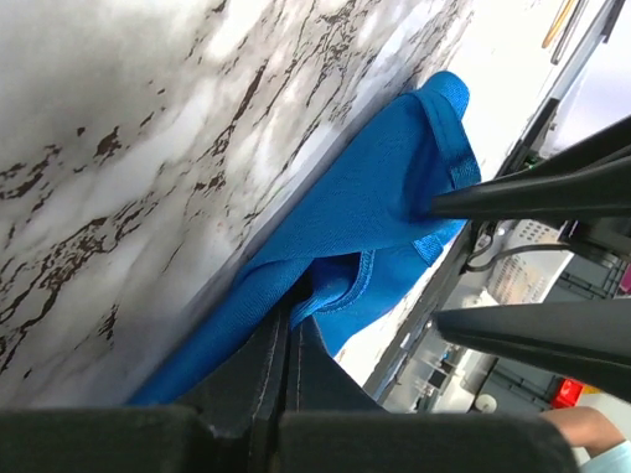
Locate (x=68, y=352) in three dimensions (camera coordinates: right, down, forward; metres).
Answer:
(-0.044, 0.021, 0.086)

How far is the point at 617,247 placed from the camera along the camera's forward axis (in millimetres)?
429

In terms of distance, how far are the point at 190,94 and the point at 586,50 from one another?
2.225 feet

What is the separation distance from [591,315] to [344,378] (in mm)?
81

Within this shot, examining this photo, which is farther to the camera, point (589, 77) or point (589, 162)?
point (589, 77)

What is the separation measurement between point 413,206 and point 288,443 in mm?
121

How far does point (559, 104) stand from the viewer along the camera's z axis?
22.94 inches

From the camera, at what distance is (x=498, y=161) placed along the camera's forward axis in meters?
0.416

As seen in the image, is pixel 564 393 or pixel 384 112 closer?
pixel 384 112

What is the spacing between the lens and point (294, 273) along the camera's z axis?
0.415ft

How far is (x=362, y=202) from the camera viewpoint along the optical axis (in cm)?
13.6

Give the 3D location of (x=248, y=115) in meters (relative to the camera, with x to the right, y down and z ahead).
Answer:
(-0.014, -0.024, 0.100)

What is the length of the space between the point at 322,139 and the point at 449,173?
0.141ft

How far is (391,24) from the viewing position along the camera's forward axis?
0.135 metres

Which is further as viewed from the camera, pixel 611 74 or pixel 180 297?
pixel 611 74

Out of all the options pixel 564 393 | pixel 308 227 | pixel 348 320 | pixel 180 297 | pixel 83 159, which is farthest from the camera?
pixel 564 393

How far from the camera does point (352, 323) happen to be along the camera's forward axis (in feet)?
0.578

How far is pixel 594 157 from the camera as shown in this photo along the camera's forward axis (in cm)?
13.3

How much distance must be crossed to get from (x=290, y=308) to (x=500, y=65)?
0.659 ft

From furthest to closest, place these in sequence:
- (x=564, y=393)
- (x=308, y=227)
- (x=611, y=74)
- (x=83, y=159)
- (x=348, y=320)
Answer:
1. (x=564, y=393)
2. (x=611, y=74)
3. (x=348, y=320)
4. (x=308, y=227)
5. (x=83, y=159)

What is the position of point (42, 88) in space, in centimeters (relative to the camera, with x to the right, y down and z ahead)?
(-3.5, -1.9, 6.2)

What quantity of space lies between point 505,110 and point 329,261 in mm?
251

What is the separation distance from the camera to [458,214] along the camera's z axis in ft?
0.417
